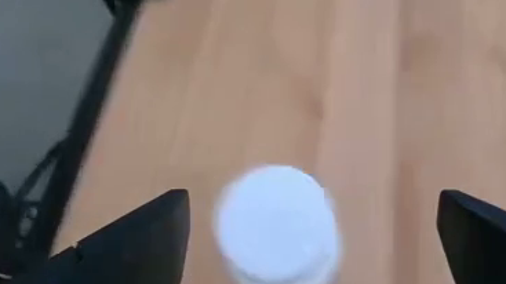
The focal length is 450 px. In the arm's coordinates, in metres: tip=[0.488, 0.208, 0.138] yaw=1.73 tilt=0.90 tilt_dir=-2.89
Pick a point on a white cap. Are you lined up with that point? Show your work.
White cap: at (277, 239)
Where the gripper would land, going straight down: (327, 275)
Error right in the image ≈ -0.017 m
Error up in the image ≈ 0.009 m
Image right, in the arm's axes = (cos(yaw), sin(yaw)) = (cos(1.73), sin(1.73)) = (-0.159, 0.987)
Image up, in the arm's axes = (-sin(yaw), cos(yaw)) = (-0.987, -0.159)
Move = error right · image right + error up · image up = -0.017 · (-0.159, 0.987) + 0.009 · (-0.987, -0.159) = (-0.006, -0.018) m
Target = tip + move = (0.488, 0.208) + (-0.006, -0.018) = (0.482, 0.190) m
Distance to move = √((-0.006)² + (-0.018)²) = 0.019 m
Lined up (within 0.02 m)? 0.019 < 0.02, so yes
